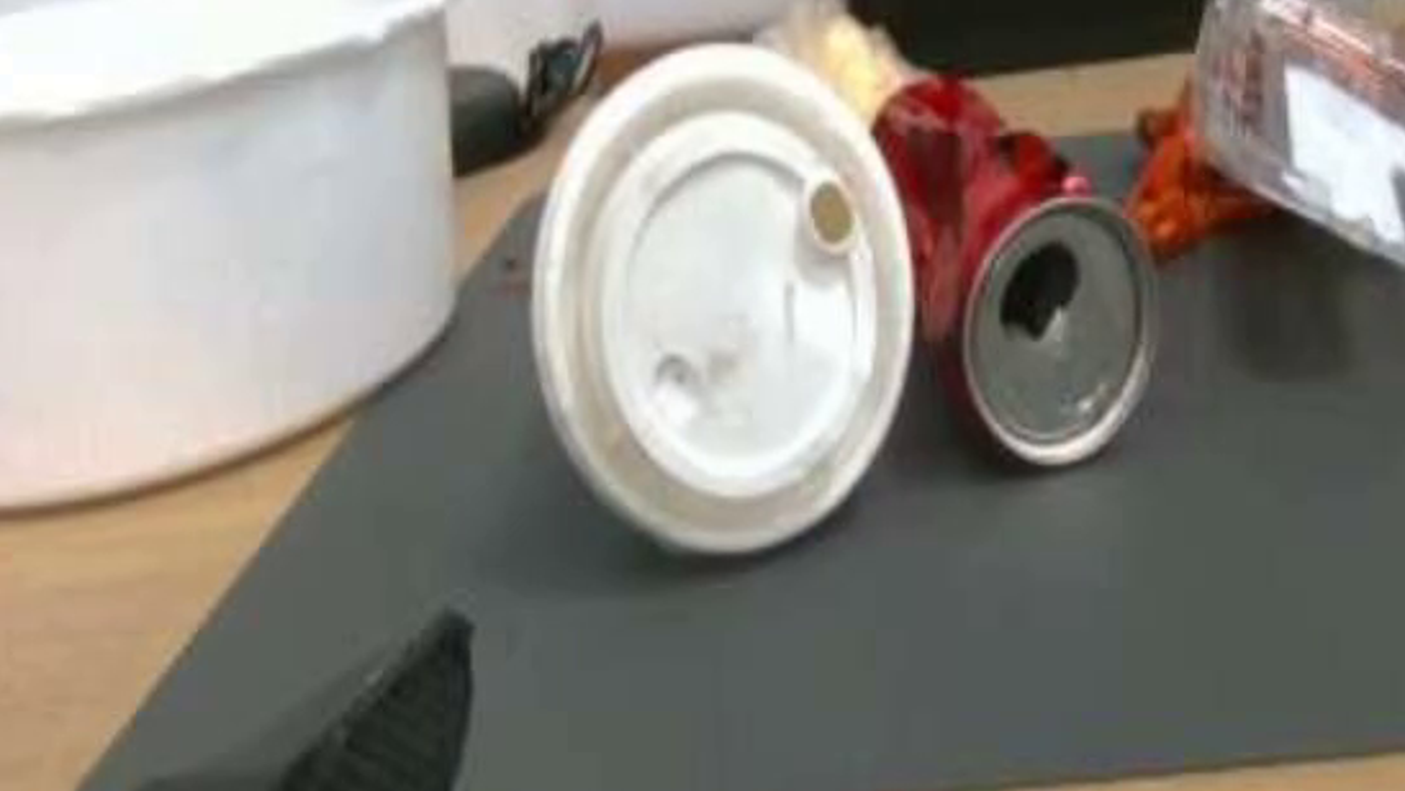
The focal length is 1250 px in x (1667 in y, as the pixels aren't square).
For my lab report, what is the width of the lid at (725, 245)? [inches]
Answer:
3 in
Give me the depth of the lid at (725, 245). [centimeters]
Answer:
28 cm
